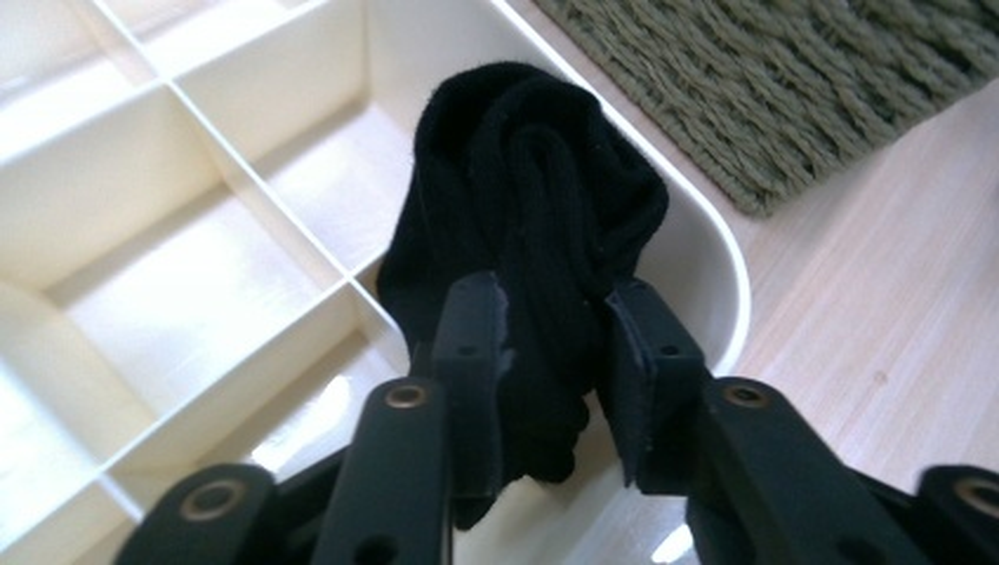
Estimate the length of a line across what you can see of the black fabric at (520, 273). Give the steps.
Actual size ≈ 3.9 cm
Endpoints: (396, 229), (602, 303)
Size in pixels = √((602 − 396)² + (303 − 229)²) = 219 px
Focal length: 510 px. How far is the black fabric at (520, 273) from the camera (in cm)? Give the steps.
Distance = focal length × actual size / size in pixels = 510 × 3.9 / 219 = 9.1 cm
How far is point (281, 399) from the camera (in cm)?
14.5
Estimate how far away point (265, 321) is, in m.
0.150
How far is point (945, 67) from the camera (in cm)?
13.0
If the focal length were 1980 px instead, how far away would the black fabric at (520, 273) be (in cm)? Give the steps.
Distance = focal length × actual size / size in pixels = 1980 × 3.9 / 219 = 35.3 cm
